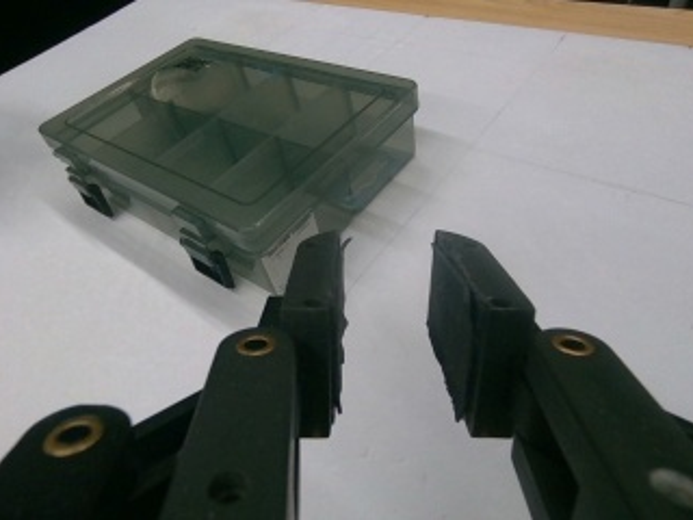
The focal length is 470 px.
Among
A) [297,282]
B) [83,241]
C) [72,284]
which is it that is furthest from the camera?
[83,241]

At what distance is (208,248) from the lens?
0.716 ft

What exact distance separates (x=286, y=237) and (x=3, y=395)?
0.16 m

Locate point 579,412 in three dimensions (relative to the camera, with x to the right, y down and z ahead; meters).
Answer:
(0.028, 0.019, 0.057)

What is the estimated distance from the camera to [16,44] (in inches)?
27.38

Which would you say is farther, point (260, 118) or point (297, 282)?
point (260, 118)

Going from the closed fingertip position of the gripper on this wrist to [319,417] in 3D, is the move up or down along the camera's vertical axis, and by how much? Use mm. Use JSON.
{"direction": "down", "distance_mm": 20}

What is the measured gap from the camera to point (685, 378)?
17.1cm

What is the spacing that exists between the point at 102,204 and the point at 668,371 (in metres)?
0.30

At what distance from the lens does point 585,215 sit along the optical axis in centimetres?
23.0

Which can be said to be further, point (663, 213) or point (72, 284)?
point (72, 284)

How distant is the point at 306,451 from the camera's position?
0.18 meters

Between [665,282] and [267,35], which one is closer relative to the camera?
[665,282]

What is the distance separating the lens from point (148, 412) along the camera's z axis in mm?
202

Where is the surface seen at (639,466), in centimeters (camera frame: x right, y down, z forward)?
(3.1, 2.2, 4.9)

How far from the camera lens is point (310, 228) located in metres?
0.23

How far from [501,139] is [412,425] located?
18.1cm

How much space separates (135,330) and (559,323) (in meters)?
0.20

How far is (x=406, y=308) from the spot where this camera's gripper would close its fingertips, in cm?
10.4

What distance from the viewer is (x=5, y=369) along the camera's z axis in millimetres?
233

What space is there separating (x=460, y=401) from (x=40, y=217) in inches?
12.86

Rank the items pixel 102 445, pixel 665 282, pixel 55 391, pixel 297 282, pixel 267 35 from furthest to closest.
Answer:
pixel 267 35, pixel 55 391, pixel 665 282, pixel 297 282, pixel 102 445

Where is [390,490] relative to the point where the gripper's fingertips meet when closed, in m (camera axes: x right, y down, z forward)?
(0.006, 0.075, 0.053)

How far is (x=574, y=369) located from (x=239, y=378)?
0.153 ft

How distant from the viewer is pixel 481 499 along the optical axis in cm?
15.8

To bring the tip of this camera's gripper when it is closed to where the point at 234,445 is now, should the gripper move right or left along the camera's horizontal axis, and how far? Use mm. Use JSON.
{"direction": "left", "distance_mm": 22}

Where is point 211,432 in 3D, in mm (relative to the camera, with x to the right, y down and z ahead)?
(-16, 20, 55)
